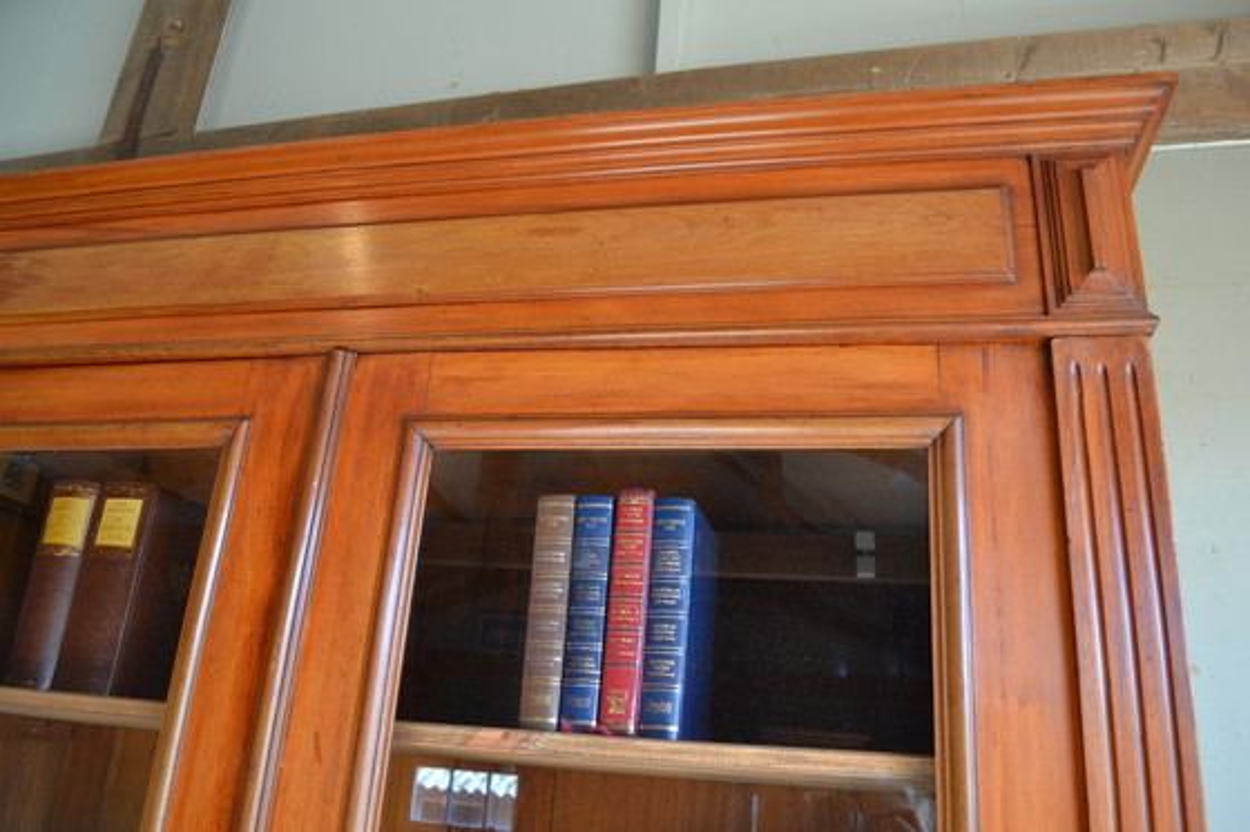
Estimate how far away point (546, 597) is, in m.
0.892
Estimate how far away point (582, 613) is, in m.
0.887
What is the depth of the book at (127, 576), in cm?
98.8
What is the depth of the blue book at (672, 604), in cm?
85.4
